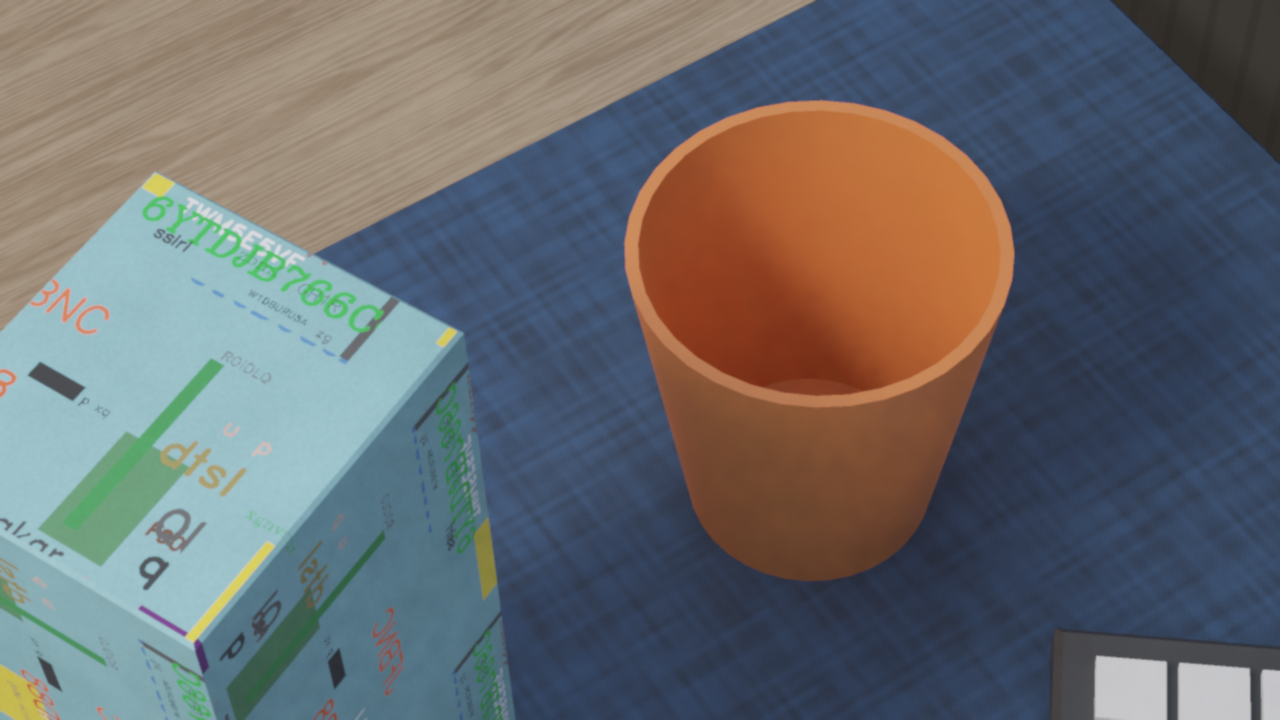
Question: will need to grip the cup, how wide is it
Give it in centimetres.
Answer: The physical width of the cup comes out to 8.2 centimeters.

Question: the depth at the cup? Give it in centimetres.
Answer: The distance between the lens and the cup is 68.9 centimeters.

